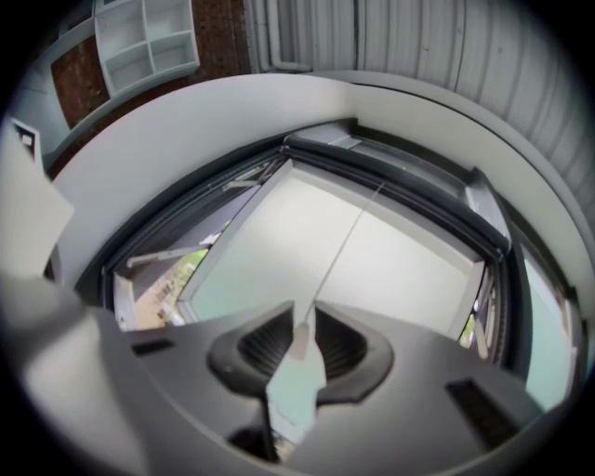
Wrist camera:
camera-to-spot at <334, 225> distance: 442 mm
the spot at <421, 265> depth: 324 mm
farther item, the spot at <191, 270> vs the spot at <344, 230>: the spot at <191, 270>
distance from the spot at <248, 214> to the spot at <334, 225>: 332 mm
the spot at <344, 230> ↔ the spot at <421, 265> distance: 256 mm
